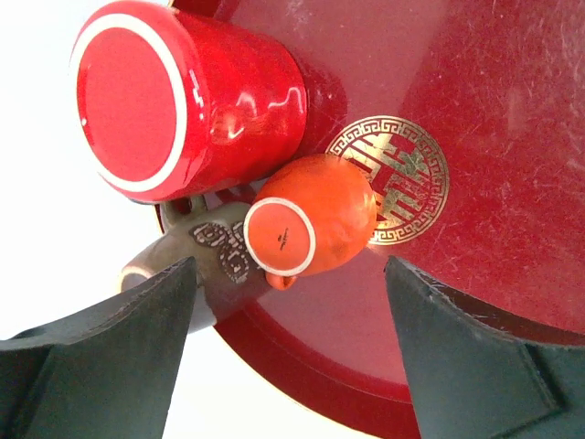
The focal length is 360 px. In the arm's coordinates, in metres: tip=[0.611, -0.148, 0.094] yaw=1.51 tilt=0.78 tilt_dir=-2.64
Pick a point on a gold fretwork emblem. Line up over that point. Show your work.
Gold fretwork emblem: pixel (403, 162)
Going straight down, the gripper lands at: (306, 254)
Gap right in the image ≈ 0.030 m
Gap up in the image ≈ 0.038 m
Image right, in the arm's axes = (cos(yaw), sin(yaw)) = (cos(1.51), sin(1.51)) = (0.061, 0.998)
Image up, in the arm's axes = (-sin(yaw), cos(yaw)) = (-0.998, 0.061)
Move = gap right · image right + gap up · image up = 0.030 · (0.061, 0.998) + 0.038 · (-0.998, 0.061) = (-0.036, 0.032) m
Goal = tip + move = (0.611, -0.148) + (-0.036, 0.032) = (0.575, -0.116) m
Distance to move = √((-0.036)² + 0.032²) = 0.048 m
Lined up already (within 0.02 m)? 0.048 ≥ 0.02, so no
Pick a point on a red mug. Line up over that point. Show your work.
Red mug: pixel (192, 102)
Going straight down, the gripper lands at: (306, 254)
Gap right in the image ≈ -0.031 m
Gap up in the image ≈ 0.065 m
Image right, in the arm's axes = (cos(yaw), sin(yaw)) = (cos(1.51), sin(1.51)) = (0.061, 0.998)
Image up, in the arm's axes = (-sin(yaw), cos(yaw)) = (-0.998, 0.061)
Move = gap right · image right + gap up · image up = -0.031 · (0.061, 0.998) + 0.065 · (-0.998, 0.061) = (-0.067, -0.027) m
Goal = tip + move = (0.611, -0.148) + (-0.067, -0.027) = (0.544, -0.175) m
Distance to move = √((-0.067)² + (-0.027)²) = 0.072 m
Lined up already (within 0.02 m)? 0.072 ≥ 0.02, so no
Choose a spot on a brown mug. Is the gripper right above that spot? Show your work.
Brown mug: pixel (206, 235)
Going straight down, the gripper lands at: (306, 254)
Gap right in the image ≈ -0.062 m
Gap up in the image ≈ 0.000 m
Image right, in the arm's axes = (cos(yaw), sin(yaw)) = (cos(1.51), sin(1.51)) = (0.061, 0.998)
Image up, in the arm's axes = (-sin(yaw), cos(yaw)) = (-0.998, 0.061)
Move = gap right · image right + gap up · image up = -0.062 · (0.061, 0.998) + 0.000 · (-0.998, 0.061) = (-0.004, -0.062) m
Goal = tip + move = (0.611, -0.148) + (-0.004, -0.062) = (0.607, -0.210) m
Distance to move = √((-0.004)² + (-0.062)²) = 0.062 m
Lined up (within 0.02 m)? 0.062 ≥ 0.02, so no
